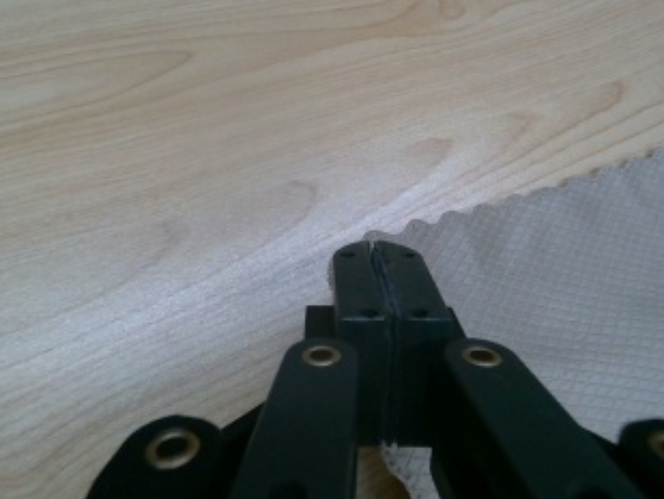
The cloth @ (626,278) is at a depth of 0.138 metres.
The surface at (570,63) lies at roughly 0.186 metres from the camera.
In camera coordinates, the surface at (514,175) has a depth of 0.158 metres.
